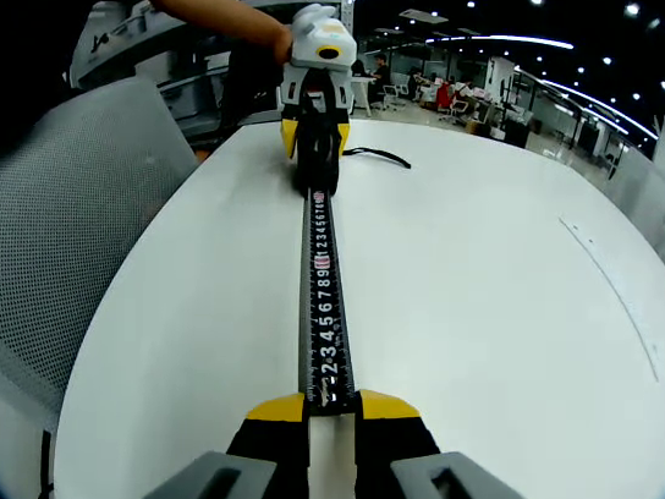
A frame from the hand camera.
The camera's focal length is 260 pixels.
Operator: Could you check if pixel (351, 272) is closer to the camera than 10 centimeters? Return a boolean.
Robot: False
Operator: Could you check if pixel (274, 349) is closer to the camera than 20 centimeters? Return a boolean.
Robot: True
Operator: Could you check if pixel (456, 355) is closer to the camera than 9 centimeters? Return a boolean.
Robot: False
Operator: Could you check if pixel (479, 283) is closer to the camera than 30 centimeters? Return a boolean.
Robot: True
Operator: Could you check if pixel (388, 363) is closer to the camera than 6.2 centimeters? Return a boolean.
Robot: False
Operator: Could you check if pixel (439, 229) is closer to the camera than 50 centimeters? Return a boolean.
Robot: True
